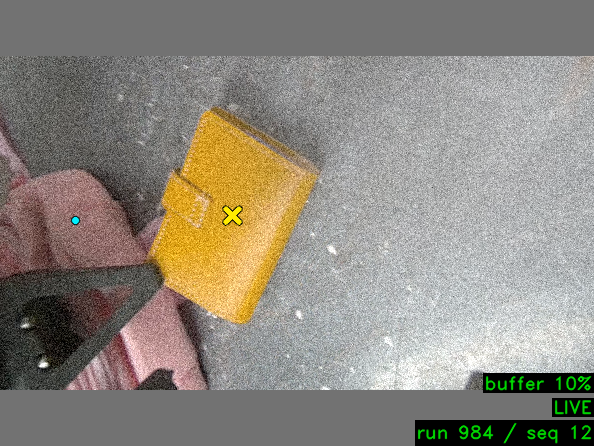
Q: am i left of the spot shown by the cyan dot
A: No.
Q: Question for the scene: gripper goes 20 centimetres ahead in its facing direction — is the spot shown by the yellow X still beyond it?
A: No.
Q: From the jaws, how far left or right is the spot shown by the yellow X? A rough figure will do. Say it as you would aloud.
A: Left five centimetres.
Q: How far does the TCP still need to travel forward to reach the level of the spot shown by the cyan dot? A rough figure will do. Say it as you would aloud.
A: Fifteen centimetres.
